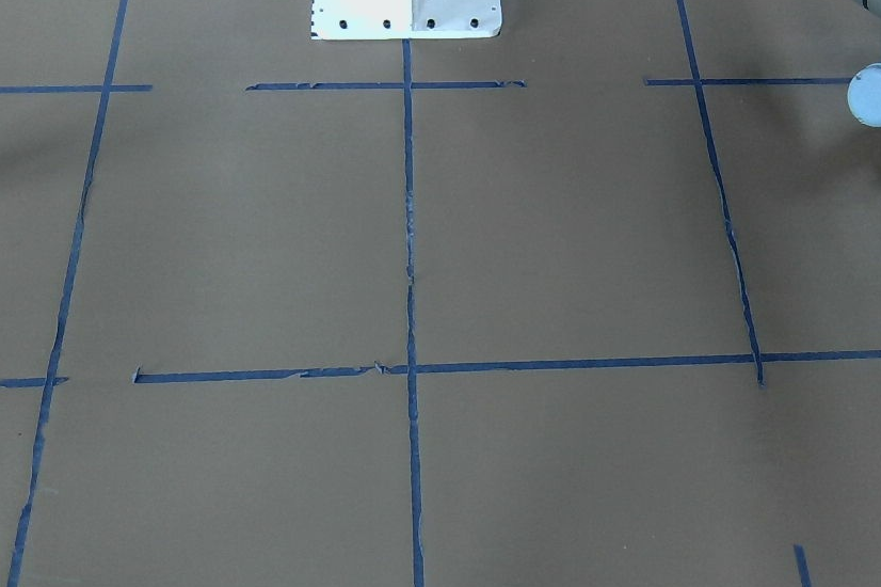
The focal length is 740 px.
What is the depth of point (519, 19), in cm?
105.4
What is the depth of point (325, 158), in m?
0.949
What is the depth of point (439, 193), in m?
0.930
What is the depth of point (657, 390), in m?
0.840
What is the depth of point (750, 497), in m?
0.793
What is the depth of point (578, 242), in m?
0.912
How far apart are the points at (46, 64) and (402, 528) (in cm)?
76.4
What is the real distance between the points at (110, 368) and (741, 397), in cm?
71.0
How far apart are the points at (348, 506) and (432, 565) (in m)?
0.106
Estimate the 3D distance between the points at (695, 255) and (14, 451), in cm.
80.2
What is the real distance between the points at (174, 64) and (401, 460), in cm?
61.5
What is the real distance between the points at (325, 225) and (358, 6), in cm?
33.8
